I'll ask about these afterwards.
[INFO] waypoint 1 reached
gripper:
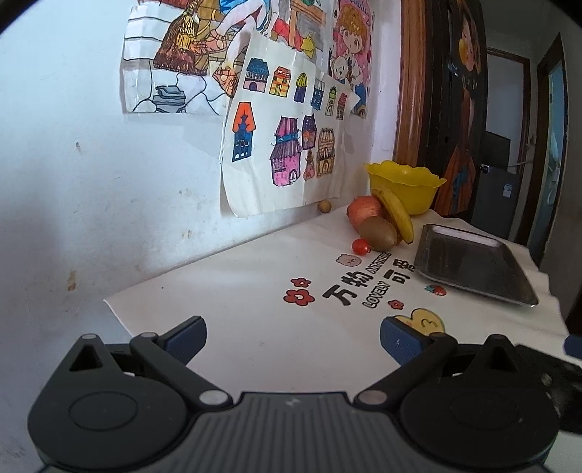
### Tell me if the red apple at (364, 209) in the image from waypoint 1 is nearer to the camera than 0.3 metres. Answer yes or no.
No

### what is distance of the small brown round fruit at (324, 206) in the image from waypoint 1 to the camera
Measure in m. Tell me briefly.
I'd estimate 0.560 metres.

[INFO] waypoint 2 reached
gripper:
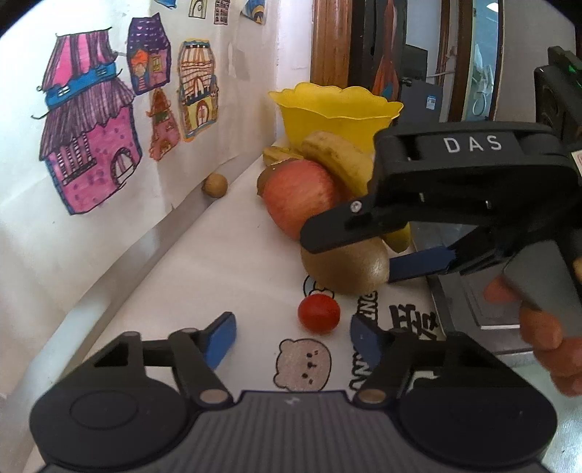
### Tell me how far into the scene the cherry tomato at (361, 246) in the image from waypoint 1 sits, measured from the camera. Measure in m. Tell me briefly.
About 0.385 metres.

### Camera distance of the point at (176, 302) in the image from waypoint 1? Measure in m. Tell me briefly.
Roughly 0.237 metres from the viewpoint.

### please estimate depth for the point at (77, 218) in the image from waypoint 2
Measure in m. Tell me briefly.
Looks like 0.118 metres.

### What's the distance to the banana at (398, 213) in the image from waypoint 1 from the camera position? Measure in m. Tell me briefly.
It's roughly 0.415 metres from the lens.

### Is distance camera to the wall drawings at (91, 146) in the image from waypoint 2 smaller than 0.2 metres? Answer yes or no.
Yes

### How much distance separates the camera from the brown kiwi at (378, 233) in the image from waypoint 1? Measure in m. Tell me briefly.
It's 0.399 metres away.

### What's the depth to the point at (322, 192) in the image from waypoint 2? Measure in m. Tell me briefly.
Maybe 0.202 metres.

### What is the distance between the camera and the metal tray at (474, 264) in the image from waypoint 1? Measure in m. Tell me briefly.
The depth is 0.387 metres.

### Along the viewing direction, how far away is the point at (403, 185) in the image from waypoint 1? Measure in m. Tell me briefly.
Close to 0.572 metres.

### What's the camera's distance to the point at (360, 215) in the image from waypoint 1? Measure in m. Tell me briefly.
It's 0.448 metres away.

